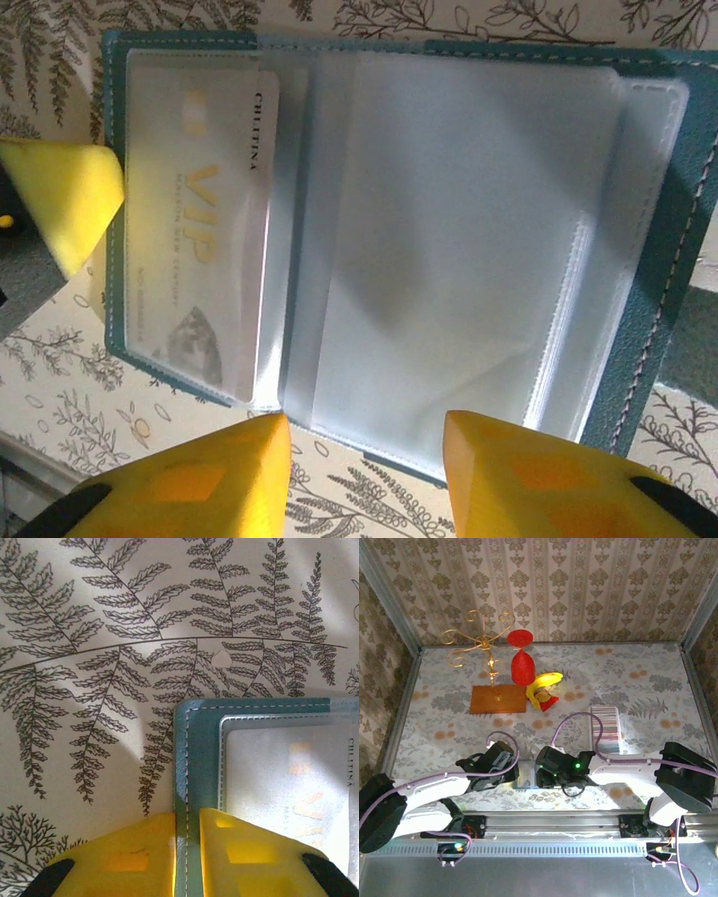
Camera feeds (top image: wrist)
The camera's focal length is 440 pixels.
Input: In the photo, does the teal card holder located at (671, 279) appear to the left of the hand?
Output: No
